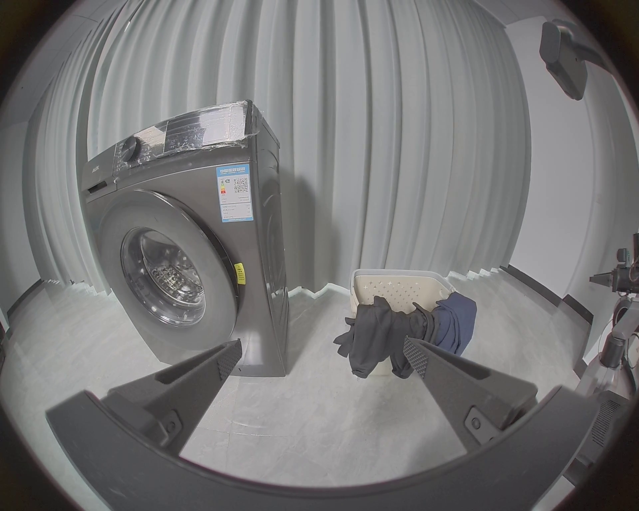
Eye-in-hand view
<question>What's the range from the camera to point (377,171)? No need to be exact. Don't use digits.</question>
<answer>eighty-six centimetres</answer>
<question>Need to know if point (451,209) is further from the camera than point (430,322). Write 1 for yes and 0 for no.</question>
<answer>1</answer>
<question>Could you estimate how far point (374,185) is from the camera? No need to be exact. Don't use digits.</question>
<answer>ninety centimetres</answer>
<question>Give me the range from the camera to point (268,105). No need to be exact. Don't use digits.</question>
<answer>sixty-three centimetres</answer>
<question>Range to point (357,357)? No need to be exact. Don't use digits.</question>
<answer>forty-five centimetres</answer>
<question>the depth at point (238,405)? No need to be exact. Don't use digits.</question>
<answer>forty-six centimetres</answer>
